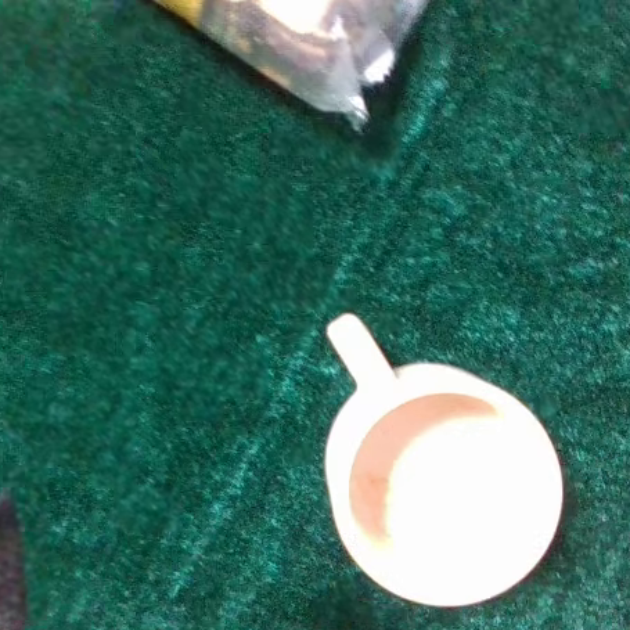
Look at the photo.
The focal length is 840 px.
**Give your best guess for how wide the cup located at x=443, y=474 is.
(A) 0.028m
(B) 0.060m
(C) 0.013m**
B

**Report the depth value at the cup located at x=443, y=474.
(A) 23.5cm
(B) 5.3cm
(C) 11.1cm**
A

